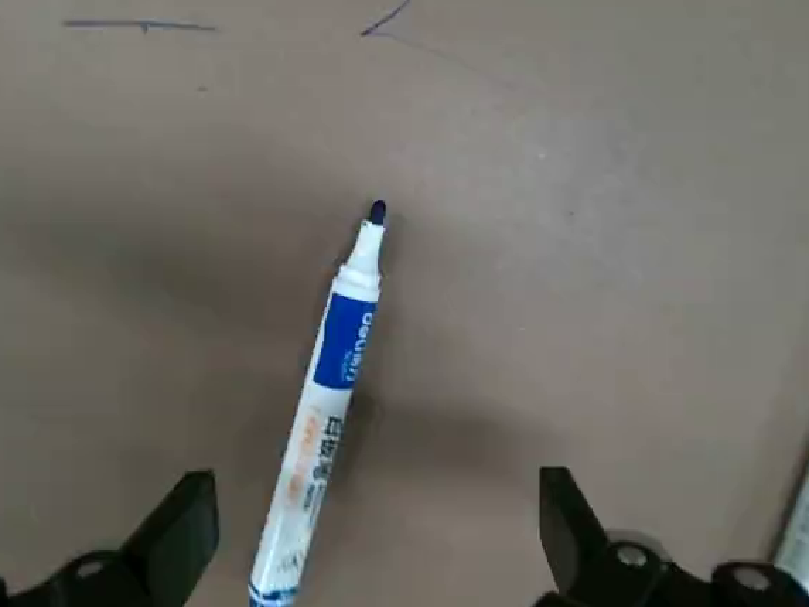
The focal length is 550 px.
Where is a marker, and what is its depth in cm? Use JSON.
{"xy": [344, 334], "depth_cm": 16.4}
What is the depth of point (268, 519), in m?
0.176
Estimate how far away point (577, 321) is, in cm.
17.8
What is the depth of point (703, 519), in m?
0.187
